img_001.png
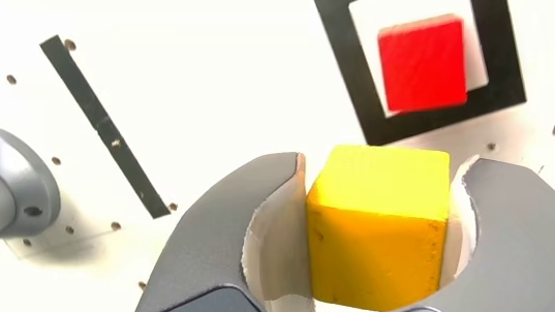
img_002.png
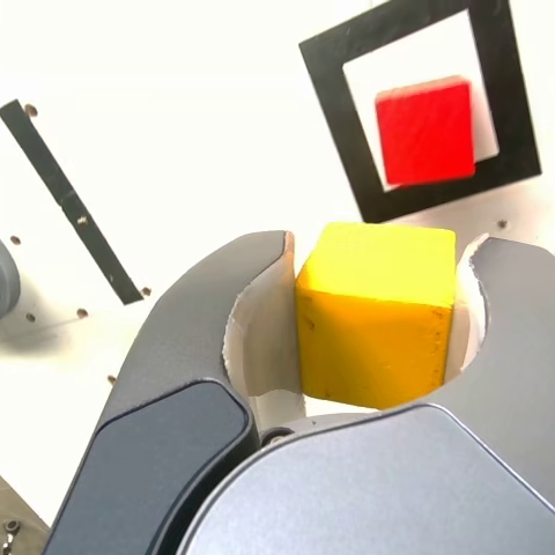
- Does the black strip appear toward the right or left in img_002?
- Left
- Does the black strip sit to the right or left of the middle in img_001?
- Left
